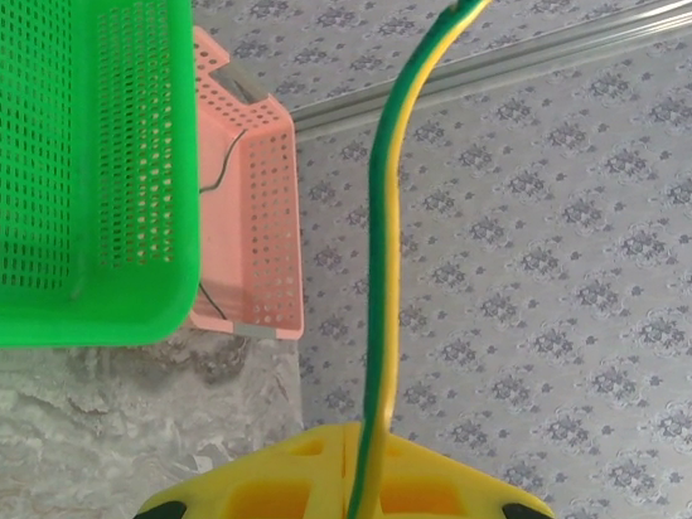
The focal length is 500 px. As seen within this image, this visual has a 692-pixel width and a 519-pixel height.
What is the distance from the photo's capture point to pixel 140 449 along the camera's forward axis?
17.20 inches

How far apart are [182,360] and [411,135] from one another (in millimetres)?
512

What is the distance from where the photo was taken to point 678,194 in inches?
25.68

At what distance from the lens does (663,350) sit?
2.069 ft

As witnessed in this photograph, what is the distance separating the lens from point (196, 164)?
0.418 m

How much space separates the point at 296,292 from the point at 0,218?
0.323 meters

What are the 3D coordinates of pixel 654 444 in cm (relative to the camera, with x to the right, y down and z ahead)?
(38.6, 23.1, 61.8)

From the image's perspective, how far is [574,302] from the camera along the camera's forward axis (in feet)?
2.229

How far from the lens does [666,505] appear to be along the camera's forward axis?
0.603 metres

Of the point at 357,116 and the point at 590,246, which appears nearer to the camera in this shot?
the point at 590,246

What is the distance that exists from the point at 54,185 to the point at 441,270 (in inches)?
20.92

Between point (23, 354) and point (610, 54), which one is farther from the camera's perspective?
point (610, 54)

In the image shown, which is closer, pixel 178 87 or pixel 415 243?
pixel 178 87

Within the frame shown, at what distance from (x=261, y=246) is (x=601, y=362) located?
472 mm

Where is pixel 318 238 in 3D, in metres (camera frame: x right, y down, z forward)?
(-0.048, -0.035, 0.843)

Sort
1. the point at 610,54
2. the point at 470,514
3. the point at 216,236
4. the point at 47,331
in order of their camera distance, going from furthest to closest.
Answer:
the point at 610,54
the point at 216,236
the point at 47,331
the point at 470,514

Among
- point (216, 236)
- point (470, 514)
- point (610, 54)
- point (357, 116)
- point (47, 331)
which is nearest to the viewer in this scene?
point (470, 514)

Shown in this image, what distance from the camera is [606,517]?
24.57 inches

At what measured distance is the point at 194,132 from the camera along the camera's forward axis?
1.386ft

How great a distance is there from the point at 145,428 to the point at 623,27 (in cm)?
78.1

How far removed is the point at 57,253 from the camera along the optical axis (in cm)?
38.4

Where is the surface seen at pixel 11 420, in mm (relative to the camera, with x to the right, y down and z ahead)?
(-234, 112, 336)

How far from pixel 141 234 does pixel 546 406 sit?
0.560m
